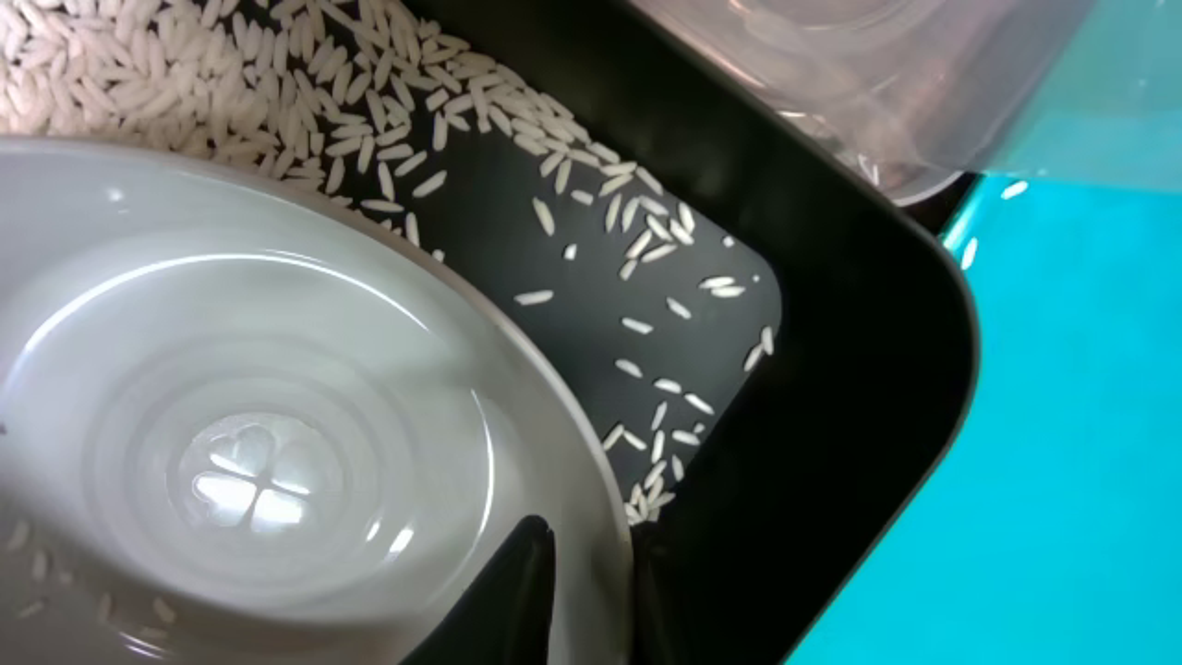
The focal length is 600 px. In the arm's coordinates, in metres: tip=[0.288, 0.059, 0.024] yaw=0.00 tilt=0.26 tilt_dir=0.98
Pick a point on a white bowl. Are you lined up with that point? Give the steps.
White bowl: at (298, 425)
Where the gripper would land: (567, 463)
Error right in the picture ≈ -0.050 m
Error up in the picture ≈ 0.012 m
Picture right, in the arm's axes = (cos(yaw), sin(yaw)) = (cos(0.00), sin(0.00)) = (1.000, 0.000)
Picture up, in the arm's axes = (-sin(yaw), cos(yaw)) = (0.000, 1.000)
Move = error right × picture right + error up × picture up = -0.050 × (1.000, 0.000) + 0.012 × (0.000, 1.000) = (-0.050, 0.012) m
Target = tip + move = (0.288, 0.059) + (-0.050, 0.012) = (0.238, 0.071) m
Distance to move = √((-0.050)² + 0.012²) = 0.051 m
Lined up (within 0.02 m)? 0.051 ≥ 0.02, so no
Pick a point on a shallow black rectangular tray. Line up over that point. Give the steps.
Shallow black rectangular tray: at (826, 444)
Where the gripper would land: (567, 463)
Error right in the picture ≈ 0.044 m
Error up in the picture ≈ 0.011 m
Picture right, in the arm's axes = (cos(yaw), sin(yaw)) = (cos(0.00), sin(0.00)) = (1.000, 0.000)
Picture up, in the arm's axes = (-sin(yaw), cos(yaw)) = (0.000, 1.000)
Move = error right × picture right + error up × picture up = 0.044 × (1.000, 0.000) + 0.011 × (0.000, 1.000) = (0.044, 0.011) m
Target = tip + move = (0.288, 0.059) + (0.044, 0.011) = (0.332, 0.070) m
Distance to move = √(0.044² + 0.011²) = 0.045 m
Already lined up (within 0.02 m)? 0.045 ≥ 0.02, so no
